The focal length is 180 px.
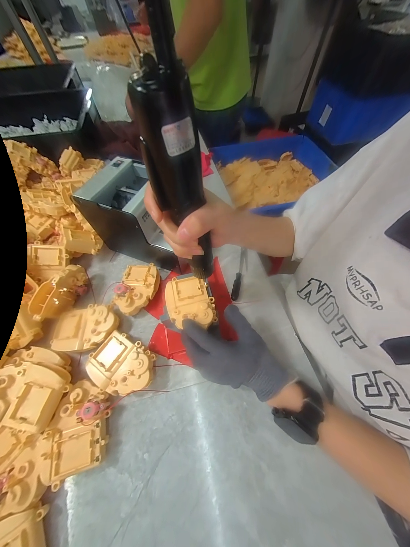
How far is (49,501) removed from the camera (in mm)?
212

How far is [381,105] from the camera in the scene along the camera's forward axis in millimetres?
994

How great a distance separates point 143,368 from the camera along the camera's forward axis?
25.2 centimetres

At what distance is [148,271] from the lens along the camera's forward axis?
13.35 inches

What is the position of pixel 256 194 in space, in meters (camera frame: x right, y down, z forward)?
(0.184, -0.282, 0.629)

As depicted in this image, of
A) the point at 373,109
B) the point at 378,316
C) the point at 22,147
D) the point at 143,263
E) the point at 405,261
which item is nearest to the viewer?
the point at 405,261

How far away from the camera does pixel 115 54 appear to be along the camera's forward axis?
1.226 m

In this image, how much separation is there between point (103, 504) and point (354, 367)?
361 mm

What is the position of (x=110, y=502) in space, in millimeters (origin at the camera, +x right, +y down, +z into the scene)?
(-115, 281, 215)

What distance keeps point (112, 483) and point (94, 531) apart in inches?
1.55

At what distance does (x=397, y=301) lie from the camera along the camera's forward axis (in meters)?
0.178

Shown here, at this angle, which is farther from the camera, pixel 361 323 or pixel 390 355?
pixel 361 323

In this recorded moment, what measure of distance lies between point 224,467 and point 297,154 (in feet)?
3.264

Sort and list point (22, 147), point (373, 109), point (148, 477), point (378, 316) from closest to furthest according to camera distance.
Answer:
point (378, 316)
point (148, 477)
point (22, 147)
point (373, 109)

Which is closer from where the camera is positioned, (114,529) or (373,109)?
(114,529)

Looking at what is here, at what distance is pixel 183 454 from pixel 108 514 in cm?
10.2

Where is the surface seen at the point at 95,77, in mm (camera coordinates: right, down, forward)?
(-563, -1010, 900)

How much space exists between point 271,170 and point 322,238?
2.006 ft

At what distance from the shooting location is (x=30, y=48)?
0.775 metres

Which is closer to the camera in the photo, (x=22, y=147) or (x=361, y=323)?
(x=361, y=323)

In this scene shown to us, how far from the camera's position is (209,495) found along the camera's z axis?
214 mm

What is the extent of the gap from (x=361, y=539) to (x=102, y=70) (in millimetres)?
1626

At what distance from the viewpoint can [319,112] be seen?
3.871ft
